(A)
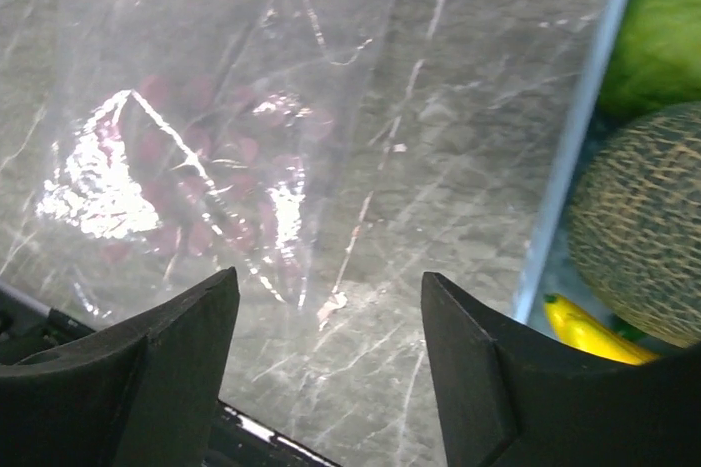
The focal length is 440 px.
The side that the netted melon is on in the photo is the right.
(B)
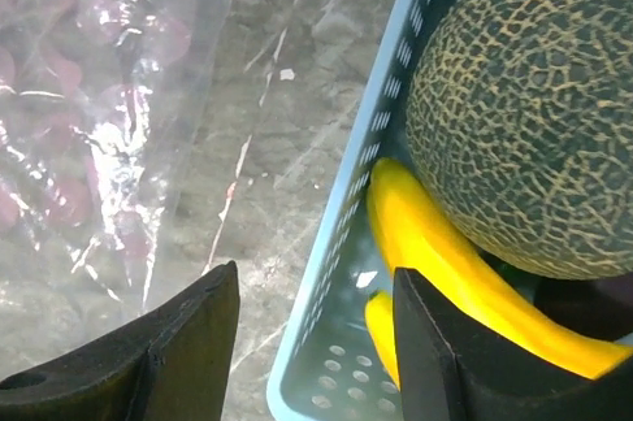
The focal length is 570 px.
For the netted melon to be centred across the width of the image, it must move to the left.
